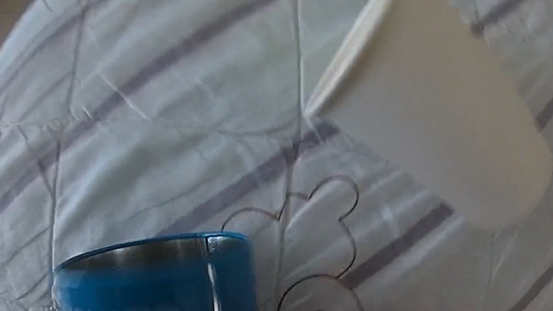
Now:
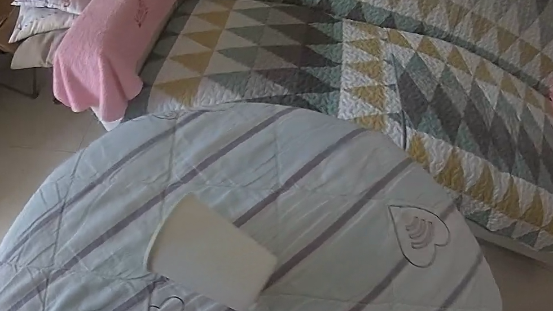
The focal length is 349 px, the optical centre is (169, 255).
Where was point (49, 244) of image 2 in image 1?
[60, 76]
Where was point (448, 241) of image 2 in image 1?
out of view
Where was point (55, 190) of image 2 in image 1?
out of view
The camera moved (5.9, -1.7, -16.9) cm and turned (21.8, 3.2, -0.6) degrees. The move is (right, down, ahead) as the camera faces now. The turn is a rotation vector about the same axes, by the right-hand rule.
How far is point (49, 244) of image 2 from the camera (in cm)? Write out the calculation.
Same point in image 1: (60, 76)
Lens distortion: too large to triangulate
Depth ≈ 34.4 cm
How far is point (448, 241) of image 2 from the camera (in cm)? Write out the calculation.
Same point in image 1: out of view, so can't triangulate
Depth ≈ 25.3 cm
